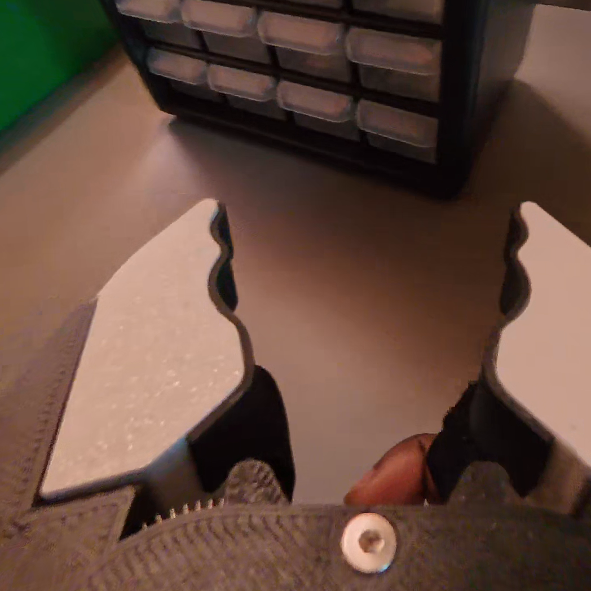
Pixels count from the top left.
how far past the spot at pixel <392, 542> is the spot at pixel <547, 96>, depth-wise
Round it. About 26 cm
how far past the spot at pixel <576, 258> is the spot at pixel <201, 211>, depth-wise
Round it. About 3 cm
how far past the spot at pixel <516, 402> is the grey table at <355, 251>, depth-wise
Round it. About 21 cm
What's the depth to the spot at pixel <320, 24>? Round it. About 23 cm
What's the z-distance of the spot at pixel <374, 119> from the camera? Round it. About 26 cm
How far apart, point to point, are the grey table at <355, 251> and the spot at pixel <374, 119>? Round it. About 8 cm
Now find how far the spot at pixel <576, 258> is from the spot at pixel <547, 96>. Round it. About 30 cm
